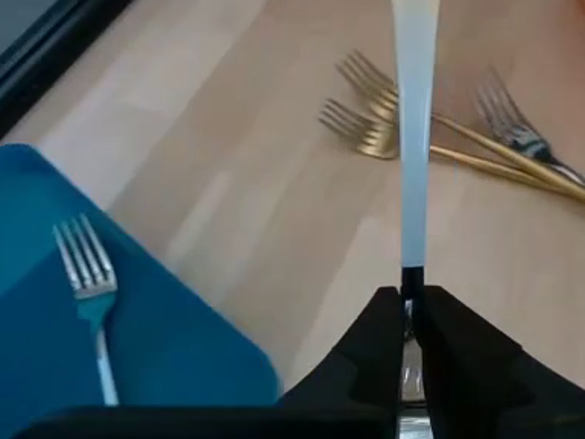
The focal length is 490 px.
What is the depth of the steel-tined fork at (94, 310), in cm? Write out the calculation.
Real size ≈ 1.9 cm
Endpoints: (78, 315), (113, 305)
Size in the image = √((113 - 78)² + (315 - 305)²) = 36 px
Distance = focal length × real size / size in the image = 490 × 1.9 / 36 = 25.9 cm
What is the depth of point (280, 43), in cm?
34.9
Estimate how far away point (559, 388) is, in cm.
6.2
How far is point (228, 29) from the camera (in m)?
0.36
